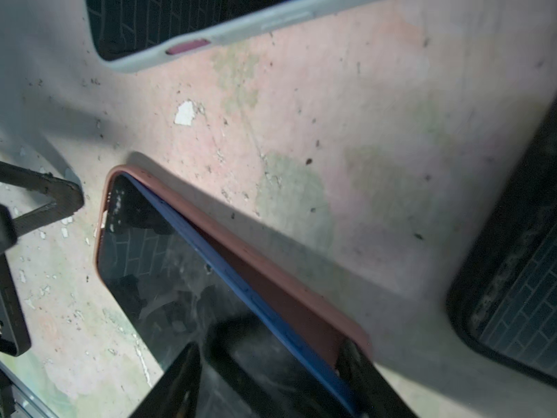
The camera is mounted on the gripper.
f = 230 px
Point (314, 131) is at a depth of 8.9 cm.
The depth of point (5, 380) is 25.0 cm.
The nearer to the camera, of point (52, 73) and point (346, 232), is point (346, 232).
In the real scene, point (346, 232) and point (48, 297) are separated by 24.6 cm, point to point.
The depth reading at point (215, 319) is 9.4 cm.
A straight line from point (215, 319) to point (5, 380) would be 36.3 cm long.
